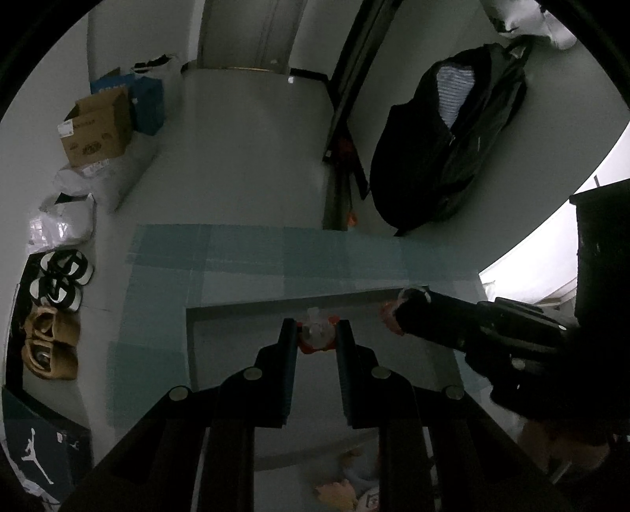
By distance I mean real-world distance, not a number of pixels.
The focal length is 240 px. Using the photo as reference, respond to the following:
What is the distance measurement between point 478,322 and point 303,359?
0.421 ft

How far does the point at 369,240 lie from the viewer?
10.48 inches

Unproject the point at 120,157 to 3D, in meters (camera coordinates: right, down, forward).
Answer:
(-0.679, -0.389, 0.579)

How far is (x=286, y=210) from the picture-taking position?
0.80m

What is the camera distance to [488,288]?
1.506 feet

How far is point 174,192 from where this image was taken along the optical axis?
0.71 meters

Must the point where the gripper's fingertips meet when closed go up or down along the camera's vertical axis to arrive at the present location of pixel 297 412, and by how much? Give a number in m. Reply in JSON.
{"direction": "down", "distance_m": 0.070}

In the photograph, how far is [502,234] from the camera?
13.54 inches

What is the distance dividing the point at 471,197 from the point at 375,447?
18.98 inches

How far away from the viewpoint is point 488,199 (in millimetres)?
373

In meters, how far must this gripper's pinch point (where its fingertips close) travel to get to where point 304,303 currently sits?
0.03

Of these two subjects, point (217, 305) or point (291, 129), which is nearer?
point (217, 305)

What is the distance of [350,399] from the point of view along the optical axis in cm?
6.8

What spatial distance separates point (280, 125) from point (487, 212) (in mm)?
1081

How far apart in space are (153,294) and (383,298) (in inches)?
7.31

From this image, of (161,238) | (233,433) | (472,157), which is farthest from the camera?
(472,157)

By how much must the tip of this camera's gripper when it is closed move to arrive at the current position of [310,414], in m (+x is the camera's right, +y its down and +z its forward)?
(-0.003, 0.073, 0.024)

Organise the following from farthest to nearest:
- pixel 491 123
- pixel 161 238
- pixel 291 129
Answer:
pixel 291 129 > pixel 491 123 > pixel 161 238

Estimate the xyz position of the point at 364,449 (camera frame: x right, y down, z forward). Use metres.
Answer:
(0.041, 0.146, 0.153)

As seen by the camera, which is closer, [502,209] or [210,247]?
[210,247]

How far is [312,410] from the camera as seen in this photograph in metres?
0.16

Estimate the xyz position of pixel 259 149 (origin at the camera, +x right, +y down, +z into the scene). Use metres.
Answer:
(-0.236, -0.509, 0.936)

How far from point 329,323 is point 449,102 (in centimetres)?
39.0

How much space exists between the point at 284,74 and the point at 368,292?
2.25 meters

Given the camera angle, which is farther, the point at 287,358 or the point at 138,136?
the point at 138,136

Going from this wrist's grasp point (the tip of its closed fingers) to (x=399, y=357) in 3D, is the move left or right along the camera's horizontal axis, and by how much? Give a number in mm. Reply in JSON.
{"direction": "right", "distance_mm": 69}

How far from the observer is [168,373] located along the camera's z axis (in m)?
0.14
